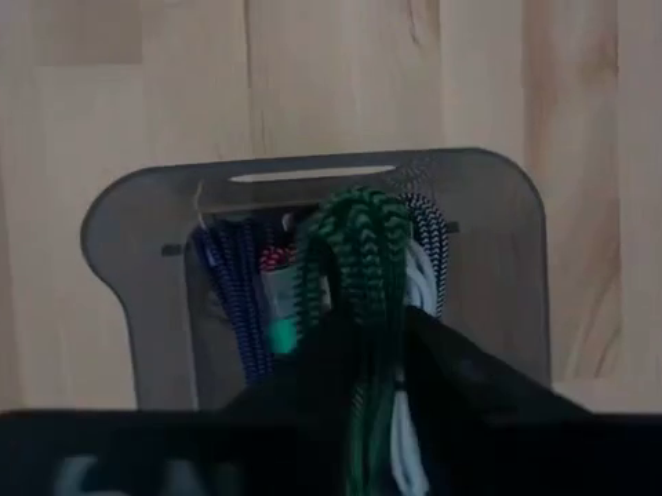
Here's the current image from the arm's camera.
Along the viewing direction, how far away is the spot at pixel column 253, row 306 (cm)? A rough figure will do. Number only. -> 19
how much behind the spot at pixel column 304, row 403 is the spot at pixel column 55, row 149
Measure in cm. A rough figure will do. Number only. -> 14
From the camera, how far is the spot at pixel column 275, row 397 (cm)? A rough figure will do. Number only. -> 6
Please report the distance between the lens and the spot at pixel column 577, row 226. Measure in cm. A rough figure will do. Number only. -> 22
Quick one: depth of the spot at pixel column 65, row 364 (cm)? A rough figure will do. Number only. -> 21
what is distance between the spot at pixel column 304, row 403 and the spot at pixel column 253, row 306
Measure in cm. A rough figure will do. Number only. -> 13
